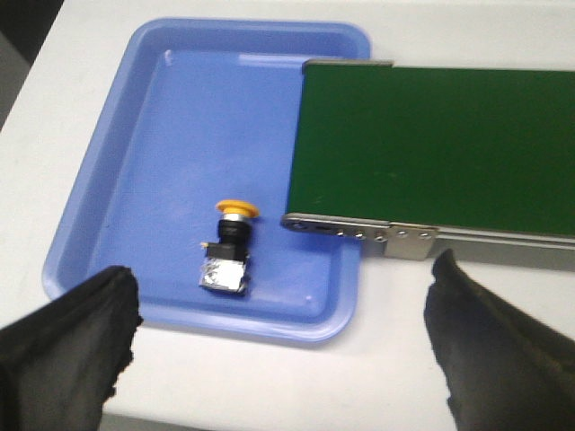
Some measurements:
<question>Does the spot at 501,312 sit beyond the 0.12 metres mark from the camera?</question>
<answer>no</answer>
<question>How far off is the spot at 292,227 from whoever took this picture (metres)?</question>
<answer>The depth is 0.341 metres.</answer>
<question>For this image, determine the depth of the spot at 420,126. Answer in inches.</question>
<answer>Approximately 13.9 inches.</answer>
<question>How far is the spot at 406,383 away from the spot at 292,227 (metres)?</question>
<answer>Around 0.143 metres.</answer>
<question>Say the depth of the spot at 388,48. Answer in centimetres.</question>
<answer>I'd say 47.6 centimetres.</answer>
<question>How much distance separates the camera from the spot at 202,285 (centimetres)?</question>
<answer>The depth is 35.7 centimetres.</answer>
